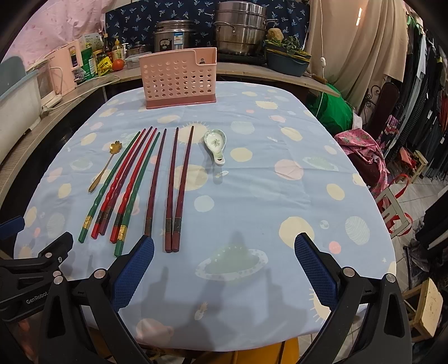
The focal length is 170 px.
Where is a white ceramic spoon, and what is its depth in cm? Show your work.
Position in the image: (215, 144)
Opposite edges: (205, 147), (224, 147)
Size in the image = 224 − 205 = 19 px
True size ≈ 3.1 cm
Distance = focal length × true size ÷ size in the image = 170 × 3.1 ÷ 19 = 27.7 cm
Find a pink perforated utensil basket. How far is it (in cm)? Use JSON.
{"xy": [179, 81], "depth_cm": 34.2}
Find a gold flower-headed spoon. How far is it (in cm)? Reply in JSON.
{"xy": [104, 166], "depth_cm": 24.7}
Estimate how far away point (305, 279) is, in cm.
15.5
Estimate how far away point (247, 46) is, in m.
0.646
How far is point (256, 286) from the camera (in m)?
0.152
